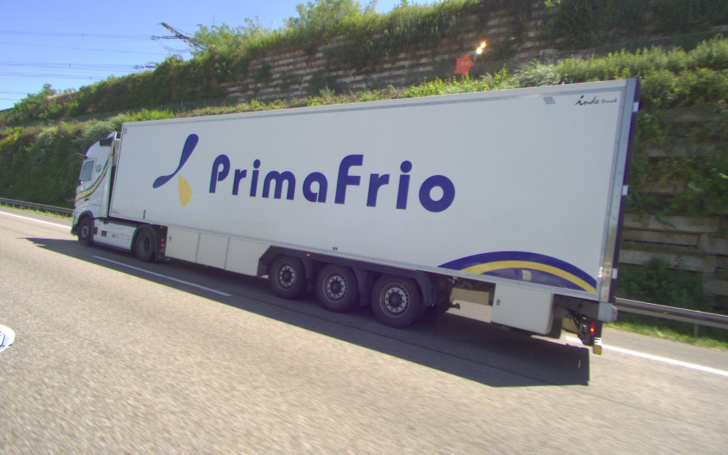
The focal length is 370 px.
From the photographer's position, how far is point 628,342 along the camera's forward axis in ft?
17.0

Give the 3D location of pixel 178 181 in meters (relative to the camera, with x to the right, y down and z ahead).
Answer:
(-5.10, -1.49, 10.16)

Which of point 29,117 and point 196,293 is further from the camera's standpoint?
point 29,117

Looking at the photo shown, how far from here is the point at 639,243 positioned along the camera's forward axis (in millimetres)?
4967

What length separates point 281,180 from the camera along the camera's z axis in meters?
8.21

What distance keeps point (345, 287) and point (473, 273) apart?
8.14 feet

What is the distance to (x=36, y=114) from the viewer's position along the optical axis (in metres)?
60.5

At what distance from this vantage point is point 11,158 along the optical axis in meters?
47.3

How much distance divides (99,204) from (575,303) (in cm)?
1398

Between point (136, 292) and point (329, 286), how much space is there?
3501 mm

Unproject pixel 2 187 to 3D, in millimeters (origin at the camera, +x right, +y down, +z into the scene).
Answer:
(-44218, -5845, 45601)

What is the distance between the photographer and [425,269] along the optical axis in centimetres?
634

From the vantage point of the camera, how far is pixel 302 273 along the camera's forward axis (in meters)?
7.95

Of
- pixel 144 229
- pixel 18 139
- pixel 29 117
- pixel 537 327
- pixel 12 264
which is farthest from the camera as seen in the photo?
pixel 29 117

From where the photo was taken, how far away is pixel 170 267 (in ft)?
33.9

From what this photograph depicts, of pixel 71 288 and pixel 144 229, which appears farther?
pixel 144 229

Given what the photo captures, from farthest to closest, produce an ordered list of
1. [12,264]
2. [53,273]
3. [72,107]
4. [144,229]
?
1. [72,107]
2. [144,229]
3. [12,264]
4. [53,273]

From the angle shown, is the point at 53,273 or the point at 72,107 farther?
the point at 72,107

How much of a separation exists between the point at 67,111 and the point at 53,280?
208 feet

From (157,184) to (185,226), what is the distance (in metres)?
1.88

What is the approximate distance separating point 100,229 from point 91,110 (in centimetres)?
5050

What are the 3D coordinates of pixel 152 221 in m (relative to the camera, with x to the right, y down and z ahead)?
(-6.09, -0.45, 10.70)

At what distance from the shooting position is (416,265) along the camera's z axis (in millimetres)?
6395
